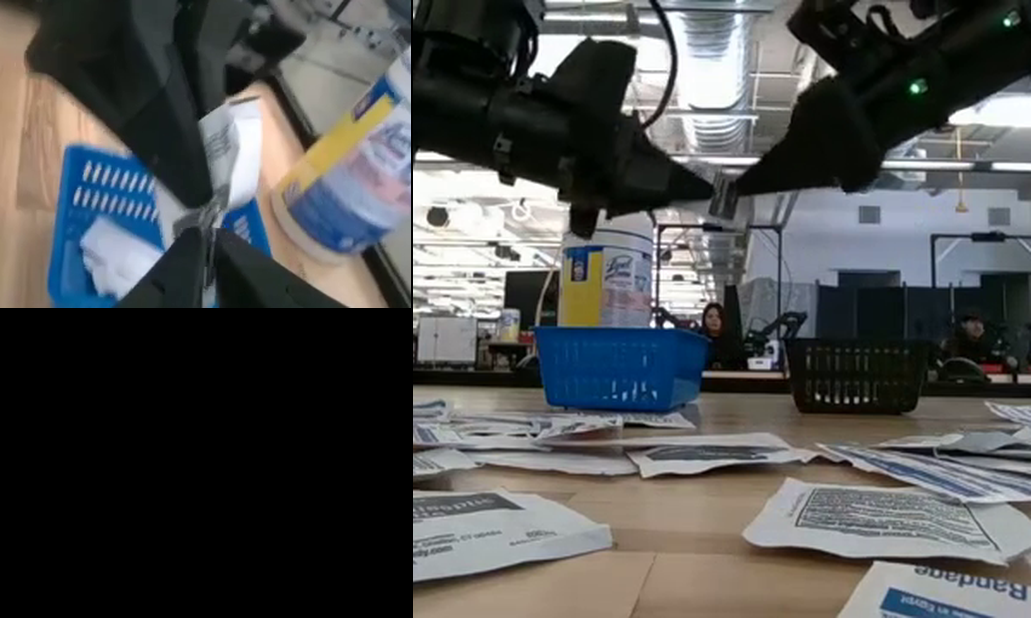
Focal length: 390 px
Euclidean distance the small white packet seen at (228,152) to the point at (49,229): 20.0 cm.
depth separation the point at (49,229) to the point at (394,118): 4.8 cm.
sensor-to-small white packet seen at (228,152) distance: 12.2 cm.
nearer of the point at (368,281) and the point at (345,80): The point at (368,281).
